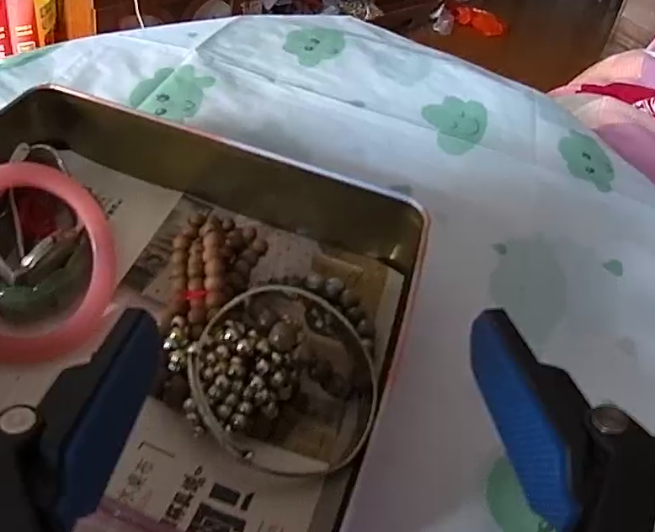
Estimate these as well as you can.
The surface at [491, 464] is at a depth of 17.9 cm.
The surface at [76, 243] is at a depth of 18.6 cm.
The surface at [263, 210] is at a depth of 23.2 cm.
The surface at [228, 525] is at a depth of 14.9 cm.
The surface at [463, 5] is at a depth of 202.9 cm.
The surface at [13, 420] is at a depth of 7.1 cm.
